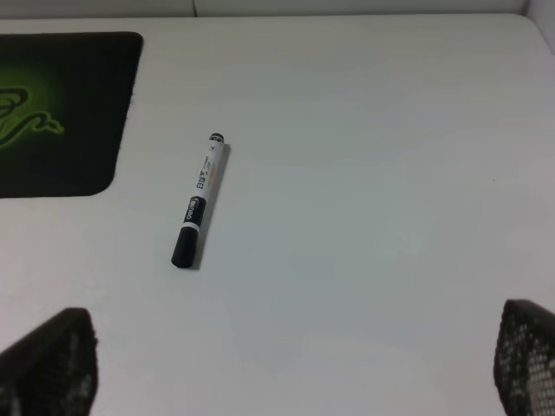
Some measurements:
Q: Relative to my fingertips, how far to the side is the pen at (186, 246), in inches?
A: 2.9 in to the left.
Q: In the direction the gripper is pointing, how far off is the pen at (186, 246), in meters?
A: 0.275 m.
